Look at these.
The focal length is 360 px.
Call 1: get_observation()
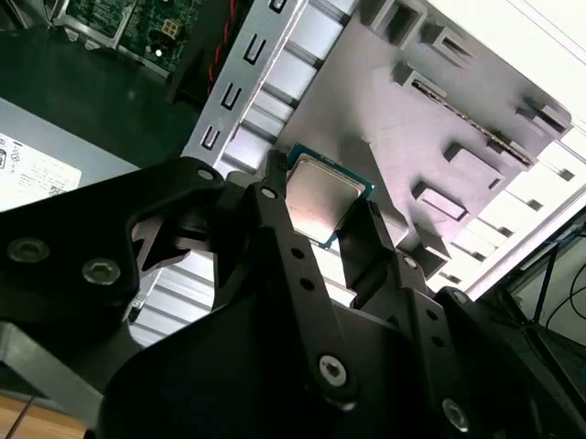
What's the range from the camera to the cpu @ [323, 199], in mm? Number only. 150
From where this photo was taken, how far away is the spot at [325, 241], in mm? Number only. 161
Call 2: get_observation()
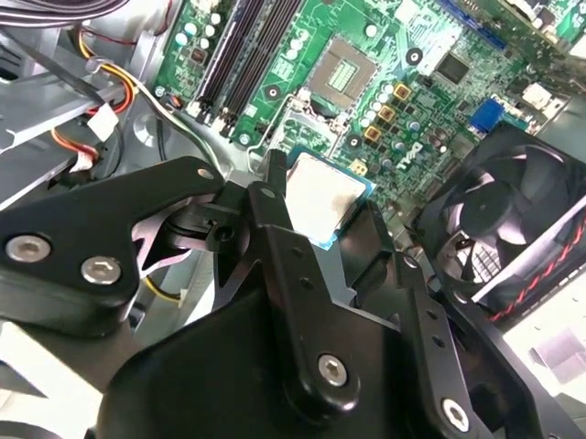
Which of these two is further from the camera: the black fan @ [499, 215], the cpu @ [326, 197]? black fan
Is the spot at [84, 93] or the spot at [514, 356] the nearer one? spot at [514, 356]
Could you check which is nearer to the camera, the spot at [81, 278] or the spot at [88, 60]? spot at [81, 278]
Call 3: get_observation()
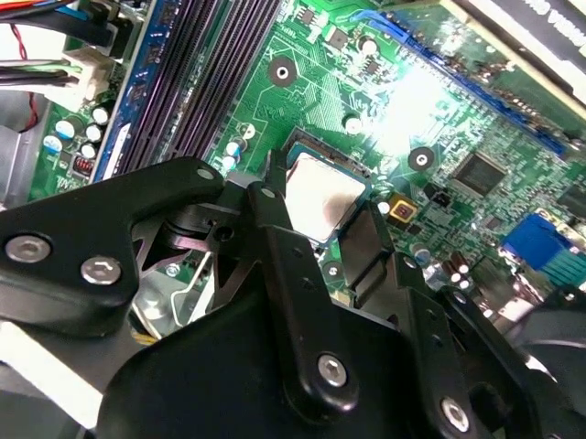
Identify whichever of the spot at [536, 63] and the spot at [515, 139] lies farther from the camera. spot at [515, 139]
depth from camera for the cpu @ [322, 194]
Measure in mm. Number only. 150
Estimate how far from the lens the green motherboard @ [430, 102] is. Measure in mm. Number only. 156
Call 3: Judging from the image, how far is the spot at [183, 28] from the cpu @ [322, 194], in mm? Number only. 83
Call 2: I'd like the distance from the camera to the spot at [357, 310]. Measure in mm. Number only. 91
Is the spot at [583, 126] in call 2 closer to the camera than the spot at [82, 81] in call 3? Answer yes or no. No.
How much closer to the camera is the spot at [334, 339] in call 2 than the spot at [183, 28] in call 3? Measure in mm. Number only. 68
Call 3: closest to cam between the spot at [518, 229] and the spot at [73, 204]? spot at [73, 204]
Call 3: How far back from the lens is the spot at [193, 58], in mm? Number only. 143
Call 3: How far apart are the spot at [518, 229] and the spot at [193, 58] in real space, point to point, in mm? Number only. 175
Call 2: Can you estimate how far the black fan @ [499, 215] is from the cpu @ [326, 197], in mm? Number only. 111
